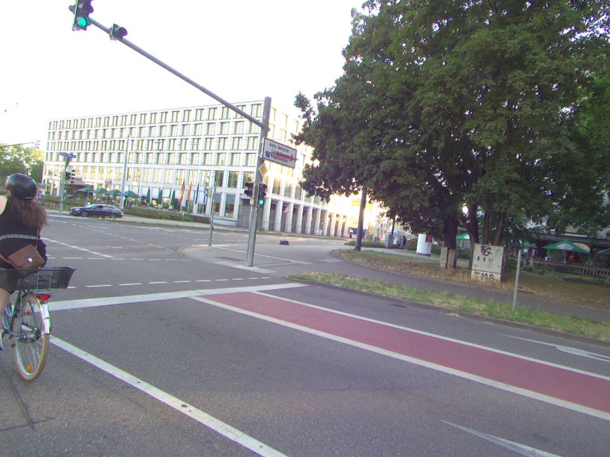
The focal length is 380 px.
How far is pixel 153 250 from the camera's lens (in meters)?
16.5

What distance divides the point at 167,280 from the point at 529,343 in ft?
26.7

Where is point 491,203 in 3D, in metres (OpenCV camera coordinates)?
(7.43, -0.95, 14.76)

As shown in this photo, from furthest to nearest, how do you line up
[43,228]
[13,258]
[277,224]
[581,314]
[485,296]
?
[277,224] > [485,296] > [581,314] > [43,228] > [13,258]

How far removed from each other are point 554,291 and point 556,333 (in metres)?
7.14

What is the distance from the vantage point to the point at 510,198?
1207 cm

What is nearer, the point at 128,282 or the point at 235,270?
the point at 128,282

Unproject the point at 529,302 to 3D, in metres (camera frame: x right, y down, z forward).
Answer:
(7.76, 2.45, 12.72)

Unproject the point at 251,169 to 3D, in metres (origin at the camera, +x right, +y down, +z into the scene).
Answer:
(-9.90, -10.48, 69.91)

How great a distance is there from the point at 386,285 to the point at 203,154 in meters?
70.2

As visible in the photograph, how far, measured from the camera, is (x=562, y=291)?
47.9ft

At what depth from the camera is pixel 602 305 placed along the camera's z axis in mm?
12768

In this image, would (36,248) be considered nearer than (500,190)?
Yes

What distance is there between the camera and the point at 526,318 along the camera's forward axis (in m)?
9.28

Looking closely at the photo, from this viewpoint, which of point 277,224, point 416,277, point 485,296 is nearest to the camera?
point 485,296

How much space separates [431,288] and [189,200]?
61811mm

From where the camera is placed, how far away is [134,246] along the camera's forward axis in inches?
666

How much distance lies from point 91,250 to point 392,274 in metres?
12.0

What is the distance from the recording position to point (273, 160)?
576 inches

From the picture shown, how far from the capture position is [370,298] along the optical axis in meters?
10.7

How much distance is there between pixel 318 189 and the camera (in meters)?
19.0

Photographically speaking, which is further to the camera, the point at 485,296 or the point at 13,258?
the point at 485,296

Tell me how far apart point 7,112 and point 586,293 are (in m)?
28.6
